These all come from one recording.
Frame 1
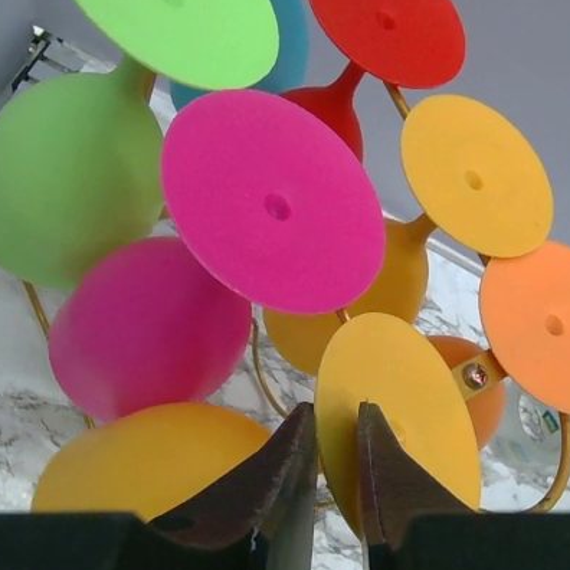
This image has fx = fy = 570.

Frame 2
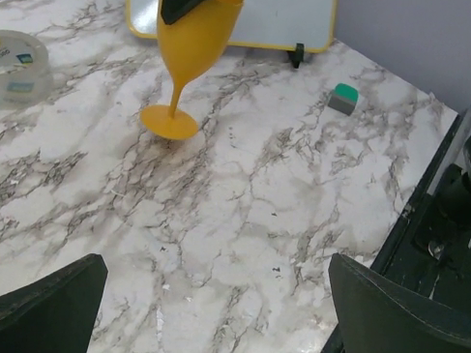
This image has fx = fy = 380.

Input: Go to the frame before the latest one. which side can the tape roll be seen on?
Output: right
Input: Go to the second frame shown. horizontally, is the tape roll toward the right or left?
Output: left
